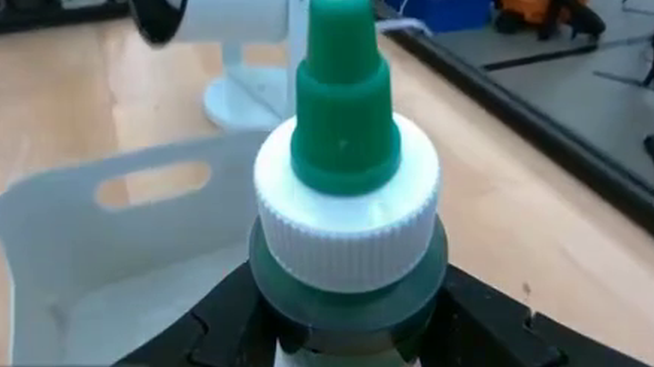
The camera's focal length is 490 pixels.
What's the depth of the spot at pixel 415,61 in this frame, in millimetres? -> 506 millimetres
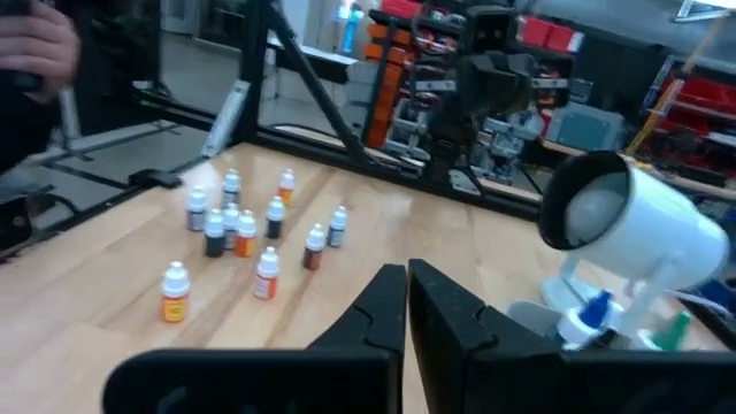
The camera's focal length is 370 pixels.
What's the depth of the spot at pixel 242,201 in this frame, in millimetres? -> 488 millimetres
